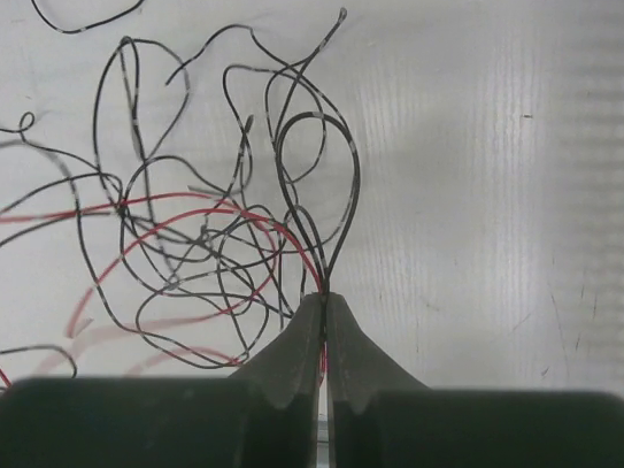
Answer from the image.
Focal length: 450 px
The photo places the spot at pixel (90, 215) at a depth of 31.1cm.
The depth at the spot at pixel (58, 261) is 33.0cm.
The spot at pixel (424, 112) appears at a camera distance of 23.1cm.
